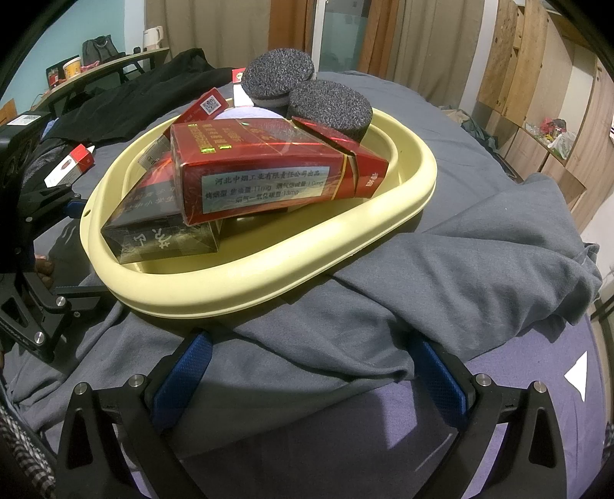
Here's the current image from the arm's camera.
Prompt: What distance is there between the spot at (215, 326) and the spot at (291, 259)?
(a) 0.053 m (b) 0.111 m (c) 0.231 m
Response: a

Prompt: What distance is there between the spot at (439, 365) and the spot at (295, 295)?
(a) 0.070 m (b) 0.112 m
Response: a

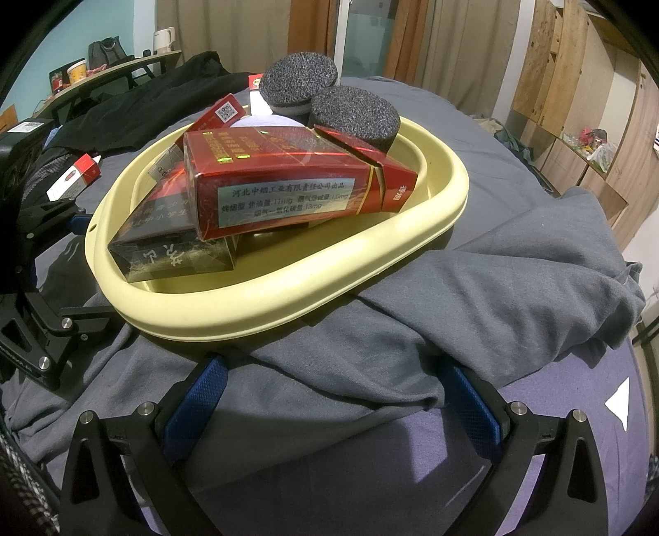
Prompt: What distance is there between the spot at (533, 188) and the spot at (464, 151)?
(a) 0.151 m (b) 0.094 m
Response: b

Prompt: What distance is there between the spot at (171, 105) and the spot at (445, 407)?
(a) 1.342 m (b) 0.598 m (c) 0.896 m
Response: b

